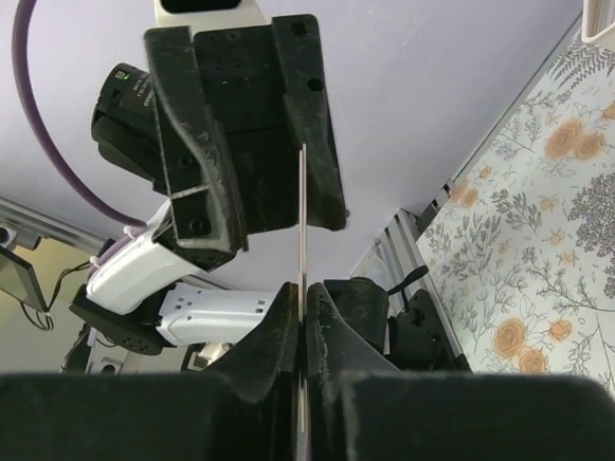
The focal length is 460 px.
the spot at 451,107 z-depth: 69.2 cm.
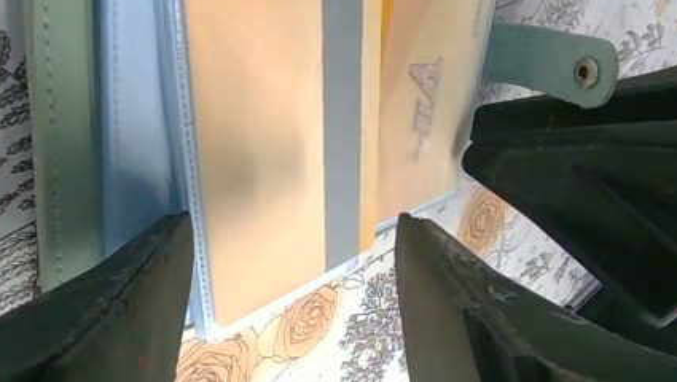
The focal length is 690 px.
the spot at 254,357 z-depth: 20.4 cm.
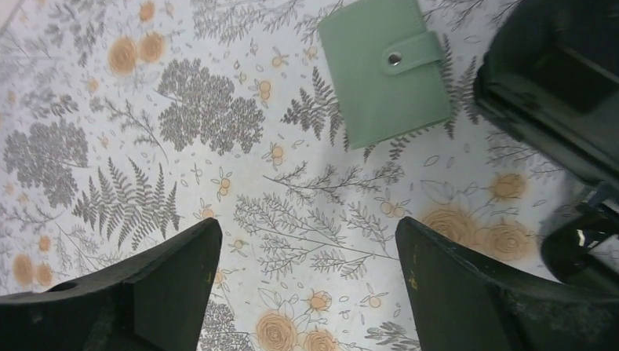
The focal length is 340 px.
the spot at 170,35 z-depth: 34.1 cm.
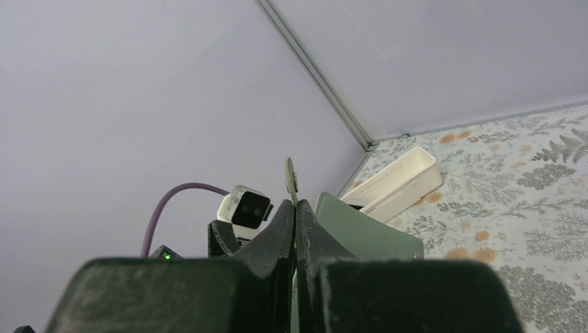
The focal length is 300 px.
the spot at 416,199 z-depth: 62.7 cm.
